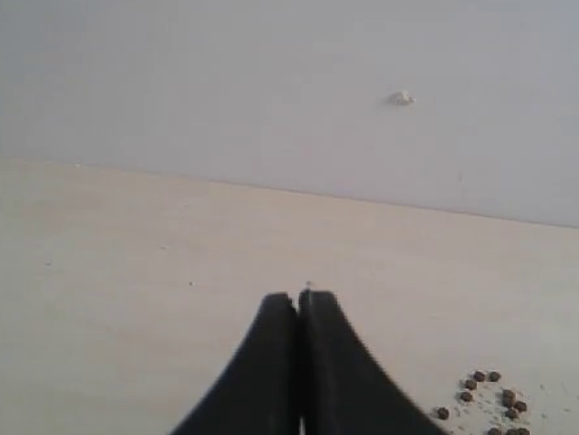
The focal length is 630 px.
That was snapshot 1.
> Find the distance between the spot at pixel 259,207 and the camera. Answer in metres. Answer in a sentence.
The camera sees the spot at pixel 259,207 at a depth of 0.652 meters.
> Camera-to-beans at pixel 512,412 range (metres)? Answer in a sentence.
The depth at the beans at pixel 512,412 is 0.438 meters.
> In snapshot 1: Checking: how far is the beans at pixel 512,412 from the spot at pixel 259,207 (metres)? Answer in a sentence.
The spot at pixel 259,207 lies at a distance from the beans at pixel 512,412 of about 0.312 meters.
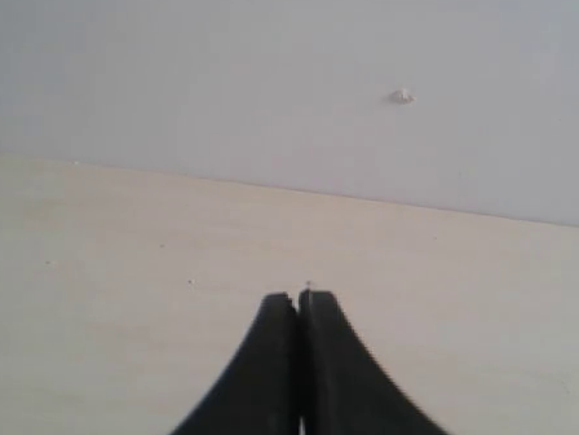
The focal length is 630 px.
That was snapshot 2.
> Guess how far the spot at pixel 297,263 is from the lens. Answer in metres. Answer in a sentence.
The depth of the spot at pixel 297,263 is 0.565 meters.
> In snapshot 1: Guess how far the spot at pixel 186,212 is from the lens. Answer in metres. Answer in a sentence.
The distance between the lens and the spot at pixel 186,212 is 0.621 meters.
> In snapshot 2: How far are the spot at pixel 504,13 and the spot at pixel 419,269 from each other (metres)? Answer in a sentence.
The vector from the spot at pixel 504,13 to the spot at pixel 419,269 has a length of 0.251 meters.
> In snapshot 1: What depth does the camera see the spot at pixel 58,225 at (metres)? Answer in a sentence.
The spot at pixel 58,225 is at a depth of 0.565 meters.
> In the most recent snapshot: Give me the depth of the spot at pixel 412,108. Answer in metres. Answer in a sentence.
From where the picture was taken, the spot at pixel 412,108 is about 0.638 meters away.
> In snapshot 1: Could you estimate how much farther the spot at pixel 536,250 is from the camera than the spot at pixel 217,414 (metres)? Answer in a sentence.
Taking the spot at pixel 217,414 as the reference, the spot at pixel 536,250 is farther away by 0.585 meters.
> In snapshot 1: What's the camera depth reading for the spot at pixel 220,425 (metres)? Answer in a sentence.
From the lens, the spot at pixel 220,425 is about 0.077 meters away.
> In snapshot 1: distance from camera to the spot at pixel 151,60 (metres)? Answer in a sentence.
The camera sees the spot at pixel 151,60 at a depth of 0.609 meters.
